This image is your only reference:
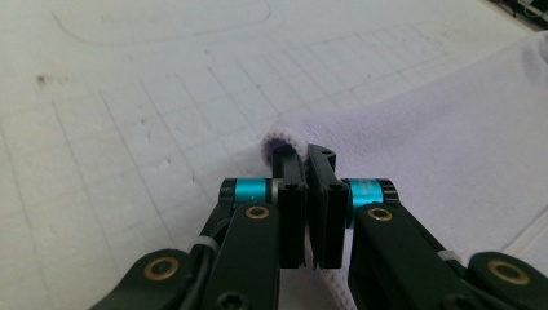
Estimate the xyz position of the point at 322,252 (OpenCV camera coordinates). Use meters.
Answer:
(0.014, 0.028, 0.082)

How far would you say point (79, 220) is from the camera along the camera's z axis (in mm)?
103

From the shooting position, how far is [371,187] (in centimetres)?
8.2

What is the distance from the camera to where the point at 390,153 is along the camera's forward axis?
0.165 meters

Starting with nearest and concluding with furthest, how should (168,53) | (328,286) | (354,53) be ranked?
(328,286) → (168,53) → (354,53)

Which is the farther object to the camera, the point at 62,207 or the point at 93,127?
the point at 93,127

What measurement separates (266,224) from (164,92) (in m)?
0.111

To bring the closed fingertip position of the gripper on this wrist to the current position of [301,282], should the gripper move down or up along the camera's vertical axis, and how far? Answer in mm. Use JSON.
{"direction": "down", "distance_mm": 38}

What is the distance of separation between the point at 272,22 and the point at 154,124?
130 mm

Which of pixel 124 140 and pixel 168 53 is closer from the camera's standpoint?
pixel 124 140

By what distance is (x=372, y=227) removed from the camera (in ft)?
0.216

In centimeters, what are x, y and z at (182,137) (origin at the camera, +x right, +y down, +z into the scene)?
(-4.4, -0.8, 13.5)

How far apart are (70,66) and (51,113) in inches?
1.24

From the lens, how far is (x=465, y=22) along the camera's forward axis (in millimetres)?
318

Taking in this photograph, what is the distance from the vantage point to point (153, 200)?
0.375 ft

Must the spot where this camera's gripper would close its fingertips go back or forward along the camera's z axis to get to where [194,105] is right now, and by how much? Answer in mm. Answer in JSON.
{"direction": "forward", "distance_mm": 35}

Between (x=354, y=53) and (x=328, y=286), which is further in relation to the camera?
(x=354, y=53)

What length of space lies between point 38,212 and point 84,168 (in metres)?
0.022

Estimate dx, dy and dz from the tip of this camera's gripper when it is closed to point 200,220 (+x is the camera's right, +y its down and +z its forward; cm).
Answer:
(-4.0, 1.9, 0.1)

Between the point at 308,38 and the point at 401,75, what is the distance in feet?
0.257

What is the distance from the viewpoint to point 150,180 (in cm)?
11.9

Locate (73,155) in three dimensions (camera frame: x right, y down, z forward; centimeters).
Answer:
(-8.4, 0.0, 11.6)

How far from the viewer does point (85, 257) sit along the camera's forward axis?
3.82 inches

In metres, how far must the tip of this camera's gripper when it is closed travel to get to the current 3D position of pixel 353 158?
0.052

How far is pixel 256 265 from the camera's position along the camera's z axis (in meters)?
0.054

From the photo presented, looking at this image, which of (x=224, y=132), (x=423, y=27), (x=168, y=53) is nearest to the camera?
(x=224, y=132)

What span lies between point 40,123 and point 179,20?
0.108 m
